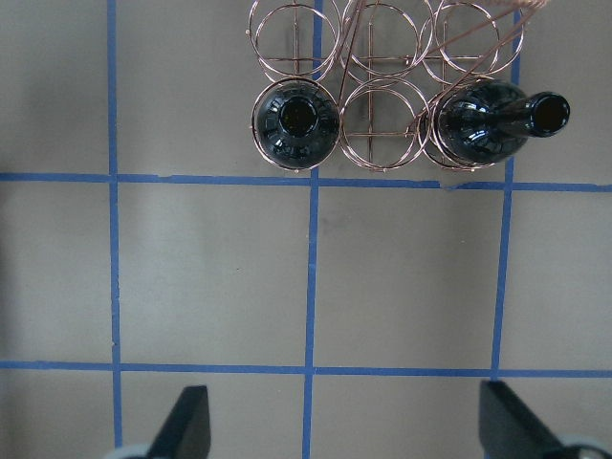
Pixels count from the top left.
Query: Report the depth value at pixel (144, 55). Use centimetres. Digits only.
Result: 52.0
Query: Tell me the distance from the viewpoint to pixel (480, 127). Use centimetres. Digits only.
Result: 35.8
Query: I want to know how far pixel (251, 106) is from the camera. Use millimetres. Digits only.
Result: 527
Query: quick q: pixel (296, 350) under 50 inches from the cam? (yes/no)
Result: Yes.
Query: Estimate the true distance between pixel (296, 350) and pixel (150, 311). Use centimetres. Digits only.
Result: 19.0
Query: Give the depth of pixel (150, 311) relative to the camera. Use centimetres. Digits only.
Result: 55.4
